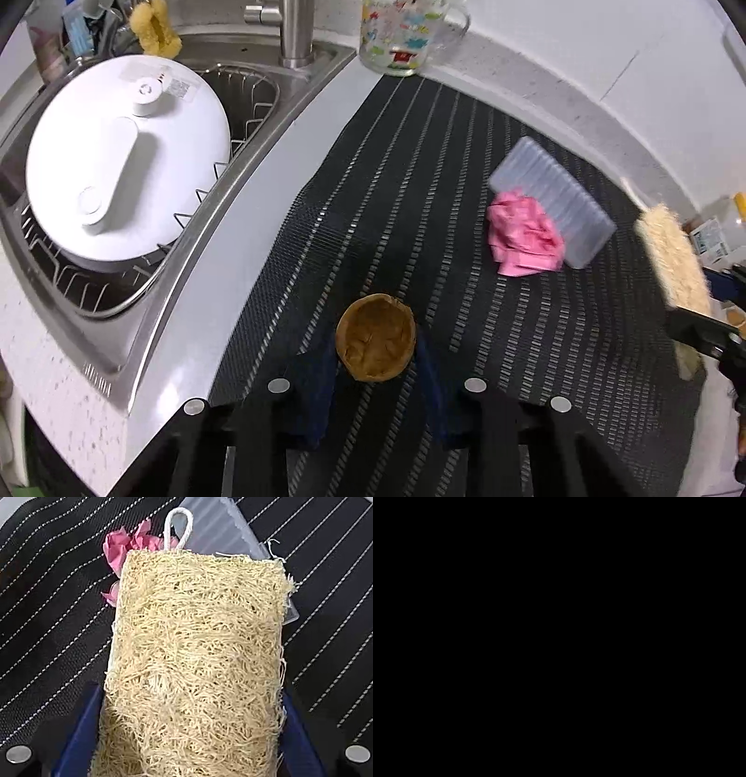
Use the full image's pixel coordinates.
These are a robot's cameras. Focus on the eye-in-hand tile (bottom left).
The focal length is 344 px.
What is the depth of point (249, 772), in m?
0.093
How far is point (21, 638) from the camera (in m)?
0.235
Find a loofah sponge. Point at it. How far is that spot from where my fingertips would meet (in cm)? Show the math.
Where the fingertips would meet: at (187, 698), depth ≈ 12.9 cm
Loofah sponge: at (193, 688), depth ≈ 10.4 cm
Ahead = object depth − fingertip depth = 10.4 − 12.9 = -2.5 cm
Right of the fingertips ≈ 0.2 cm
Down from the fingertips ≈ -1.0 cm
Total distance = √(ahead² + right² + down²) = √((-2.5)² + 0.2² + (-1.0)²) = 2.7 cm
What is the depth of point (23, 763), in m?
0.069
